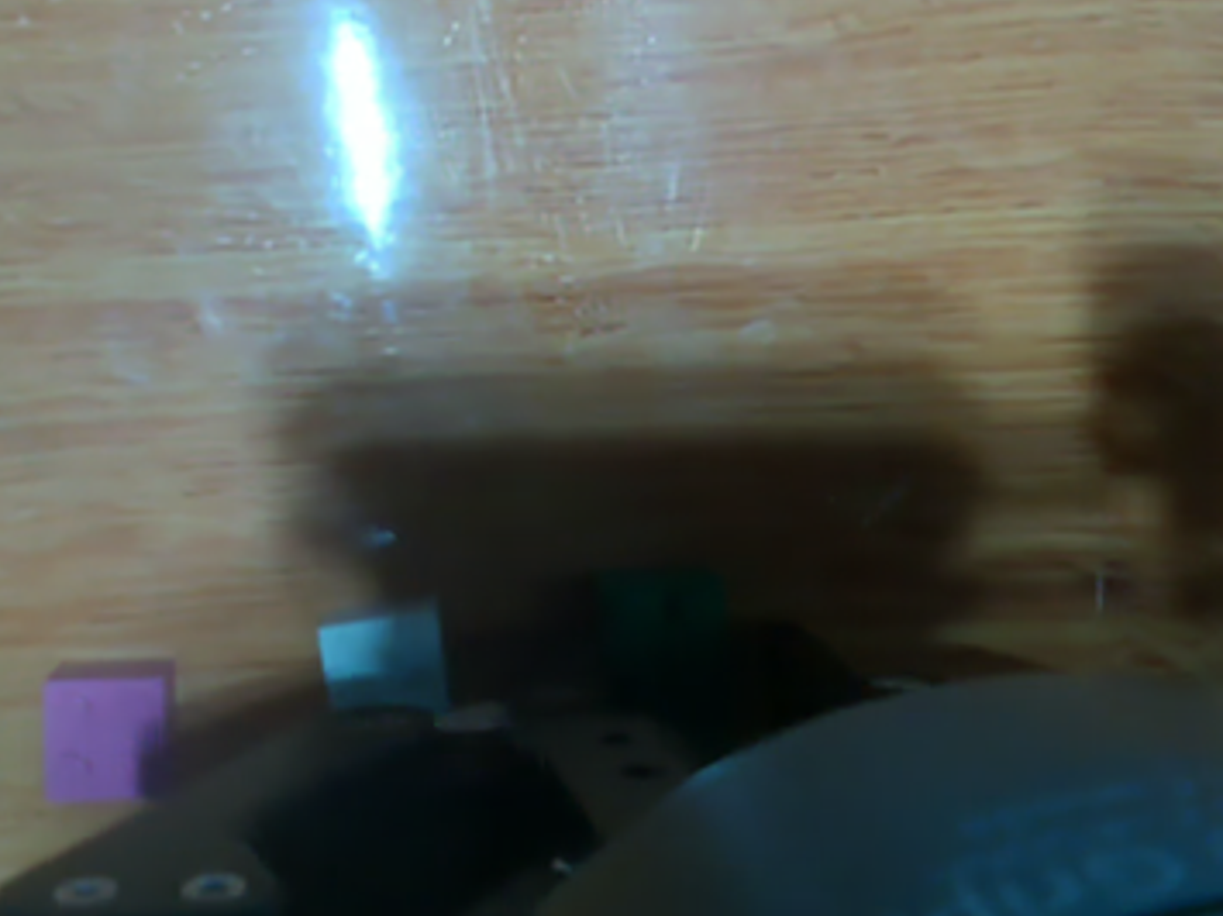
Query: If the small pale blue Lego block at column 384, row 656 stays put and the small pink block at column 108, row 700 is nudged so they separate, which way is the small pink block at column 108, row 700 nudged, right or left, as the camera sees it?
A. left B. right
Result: A
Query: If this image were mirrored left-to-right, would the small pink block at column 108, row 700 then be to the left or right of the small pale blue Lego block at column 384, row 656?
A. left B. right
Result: B
